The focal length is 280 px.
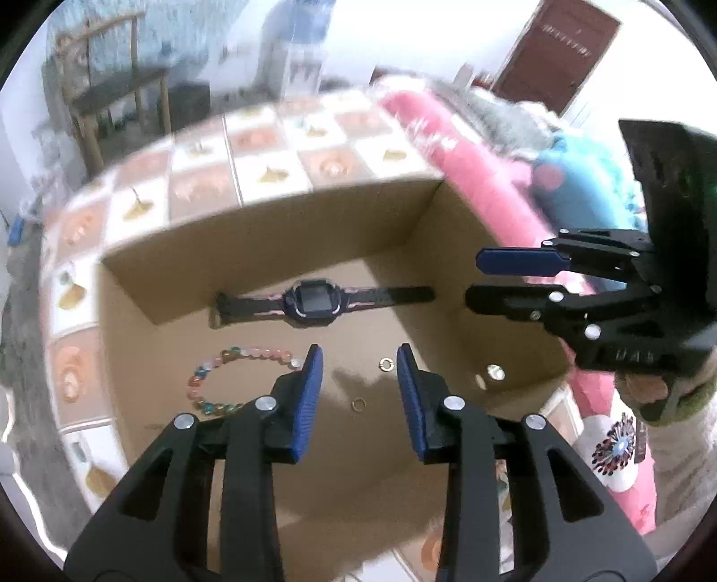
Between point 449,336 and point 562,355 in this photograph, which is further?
point 449,336

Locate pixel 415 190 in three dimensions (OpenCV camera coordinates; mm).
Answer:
(50, -87, 238)

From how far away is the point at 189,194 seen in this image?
282 millimetres

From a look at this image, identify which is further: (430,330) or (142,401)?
(430,330)

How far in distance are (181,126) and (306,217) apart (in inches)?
48.07

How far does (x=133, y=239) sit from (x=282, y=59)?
62.02 inches

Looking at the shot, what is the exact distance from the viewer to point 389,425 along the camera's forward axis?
223 mm

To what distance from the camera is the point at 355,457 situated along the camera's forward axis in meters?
0.201

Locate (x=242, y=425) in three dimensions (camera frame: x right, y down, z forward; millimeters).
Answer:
(-33, 39, 65)

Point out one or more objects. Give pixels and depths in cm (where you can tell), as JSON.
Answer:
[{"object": "tiled tabletop", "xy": [269, 148], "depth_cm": 36.4}, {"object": "dark smartwatch", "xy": [309, 302], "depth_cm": 24.7}, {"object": "bead bracelet", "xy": [233, 381]}, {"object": "open cardboard box", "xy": [278, 233], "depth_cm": 20.0}]

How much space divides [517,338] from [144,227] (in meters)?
0.415

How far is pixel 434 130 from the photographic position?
474mm

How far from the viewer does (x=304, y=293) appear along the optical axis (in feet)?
0.818

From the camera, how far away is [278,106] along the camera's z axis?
16.61 inches

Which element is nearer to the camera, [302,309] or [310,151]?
[302,309]

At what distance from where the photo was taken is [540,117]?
81.1 centimetres

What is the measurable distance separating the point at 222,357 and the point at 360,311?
0.139m

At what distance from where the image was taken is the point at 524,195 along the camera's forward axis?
0.467 meters
